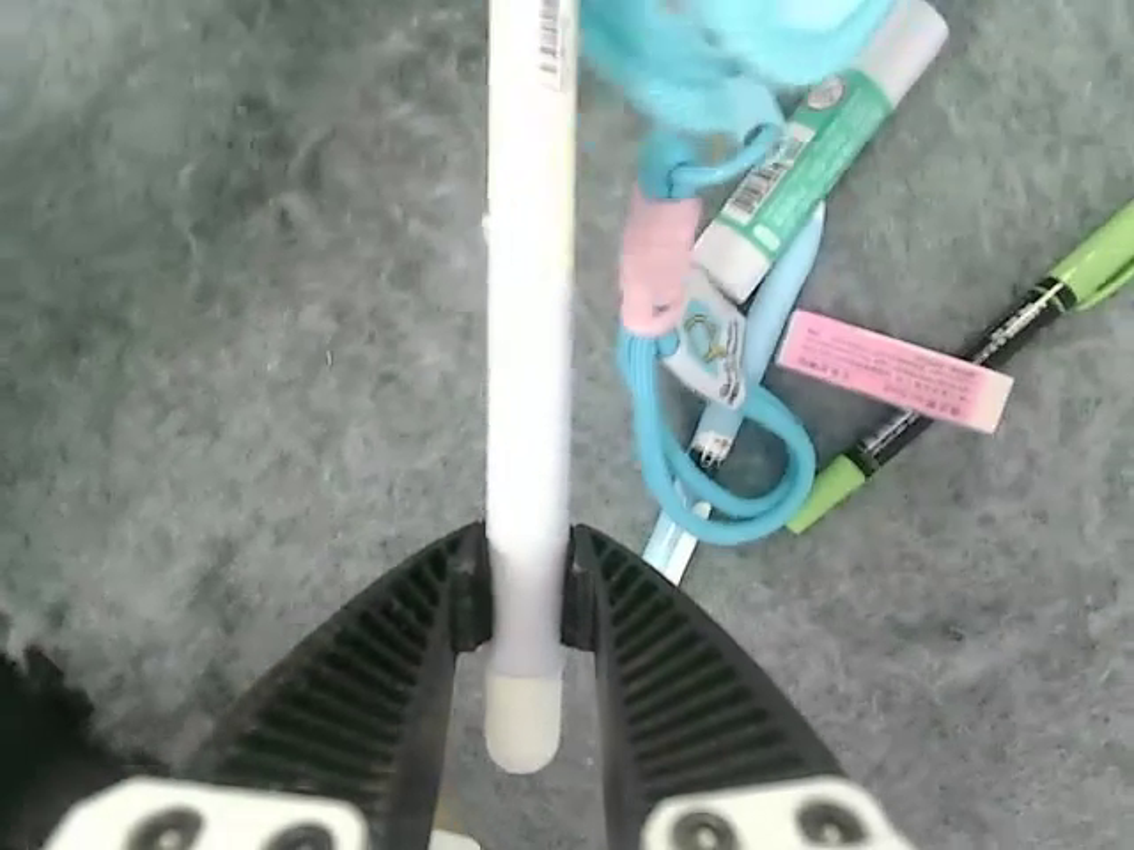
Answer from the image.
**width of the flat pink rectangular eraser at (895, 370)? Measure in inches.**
0.7 in

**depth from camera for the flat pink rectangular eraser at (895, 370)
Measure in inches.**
8.4 in

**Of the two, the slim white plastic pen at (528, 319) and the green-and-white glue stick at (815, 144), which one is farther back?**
the green-and-white glue stick

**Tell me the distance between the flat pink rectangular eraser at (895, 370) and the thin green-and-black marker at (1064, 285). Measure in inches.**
2.3 in

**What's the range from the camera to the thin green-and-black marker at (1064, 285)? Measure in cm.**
22.3 cm

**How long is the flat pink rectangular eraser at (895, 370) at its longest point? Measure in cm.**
5.9 cm

